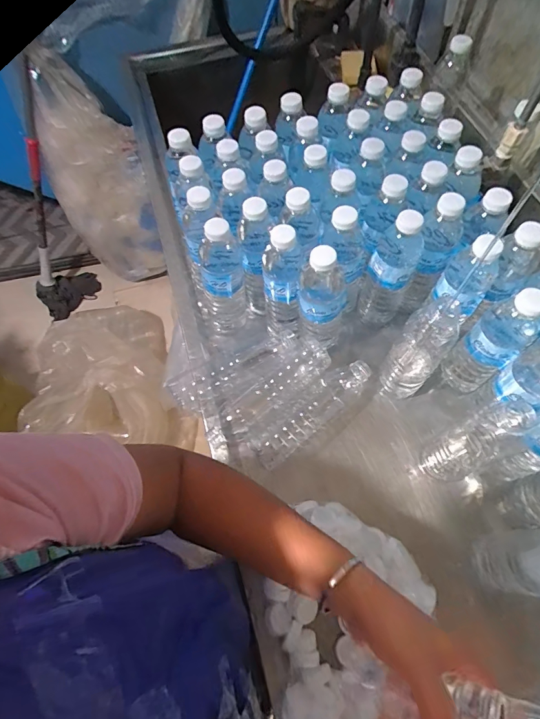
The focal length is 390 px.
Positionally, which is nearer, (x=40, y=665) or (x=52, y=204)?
(x=40, y=665)

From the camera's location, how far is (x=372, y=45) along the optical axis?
33.80 inches

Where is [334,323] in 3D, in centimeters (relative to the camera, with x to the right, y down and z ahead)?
(10.7, -6.0, 64.7)

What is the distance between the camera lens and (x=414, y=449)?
566mm

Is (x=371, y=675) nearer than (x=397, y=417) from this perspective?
Yes

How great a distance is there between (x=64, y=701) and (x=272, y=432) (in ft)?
1.189

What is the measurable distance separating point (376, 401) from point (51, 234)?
6.338 ft

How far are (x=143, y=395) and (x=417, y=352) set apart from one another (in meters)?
1.005

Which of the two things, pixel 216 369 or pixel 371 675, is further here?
pixel 216 369

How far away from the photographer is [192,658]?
281 millimetres

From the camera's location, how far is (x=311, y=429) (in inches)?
22.00

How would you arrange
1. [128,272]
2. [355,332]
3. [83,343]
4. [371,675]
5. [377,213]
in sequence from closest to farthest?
1. [371,675]
2. [377,213]
3. [355,332]
4. [83,343]
5. [128,272]

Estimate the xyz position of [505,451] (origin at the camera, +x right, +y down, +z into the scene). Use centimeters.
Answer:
(31.8, 12.4, 53.1)

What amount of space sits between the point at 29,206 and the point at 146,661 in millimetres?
2324

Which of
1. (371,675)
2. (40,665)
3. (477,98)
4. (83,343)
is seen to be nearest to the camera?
(40,665)

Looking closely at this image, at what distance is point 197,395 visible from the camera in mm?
591

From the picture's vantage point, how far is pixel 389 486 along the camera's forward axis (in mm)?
538

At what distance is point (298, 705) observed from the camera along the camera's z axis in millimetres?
421

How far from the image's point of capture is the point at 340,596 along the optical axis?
0.301m

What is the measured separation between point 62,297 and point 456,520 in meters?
1.763

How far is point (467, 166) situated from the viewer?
0.533 m

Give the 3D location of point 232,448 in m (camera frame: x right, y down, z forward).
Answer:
(-0.055, 0.130, 0.574)

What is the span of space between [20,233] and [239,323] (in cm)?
194.5
